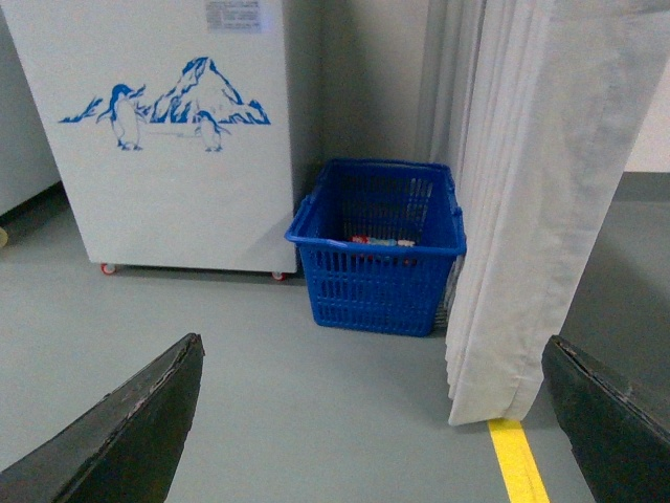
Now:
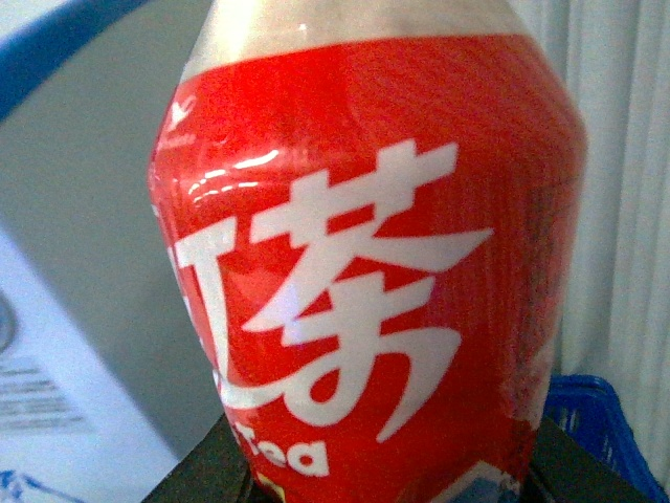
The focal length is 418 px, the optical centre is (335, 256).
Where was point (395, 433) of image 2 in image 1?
out of view
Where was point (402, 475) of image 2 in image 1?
out of view
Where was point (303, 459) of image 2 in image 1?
out of view
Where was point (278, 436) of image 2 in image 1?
moved
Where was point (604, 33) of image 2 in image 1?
out of view
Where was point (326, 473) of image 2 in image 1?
out of view
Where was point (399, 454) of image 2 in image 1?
out of view
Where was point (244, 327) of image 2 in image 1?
out of view
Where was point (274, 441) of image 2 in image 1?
moved
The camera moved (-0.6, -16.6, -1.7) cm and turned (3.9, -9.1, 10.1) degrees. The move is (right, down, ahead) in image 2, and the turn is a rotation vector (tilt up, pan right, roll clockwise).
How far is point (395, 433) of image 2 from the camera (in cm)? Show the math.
In image 1: out of view, so can't triangulate
Depth: about 6.0 cm
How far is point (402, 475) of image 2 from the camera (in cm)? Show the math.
In image 1: out of view, so can't triangulate
Depth: about 6.2 cm
